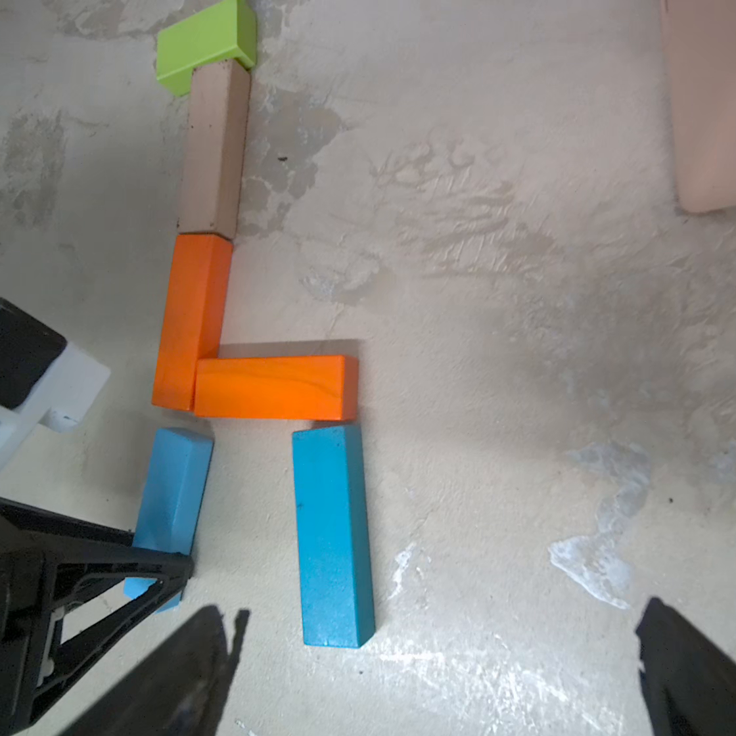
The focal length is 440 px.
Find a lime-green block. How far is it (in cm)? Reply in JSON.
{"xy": [215, 34], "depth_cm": 25.1}
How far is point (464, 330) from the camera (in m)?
0.201
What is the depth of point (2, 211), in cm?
33.7
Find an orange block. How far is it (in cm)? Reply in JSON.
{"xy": [202, 253], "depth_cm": 24.0}
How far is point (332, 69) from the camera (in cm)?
23.9
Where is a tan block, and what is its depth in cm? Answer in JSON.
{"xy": [219, 80], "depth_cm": 24.7}
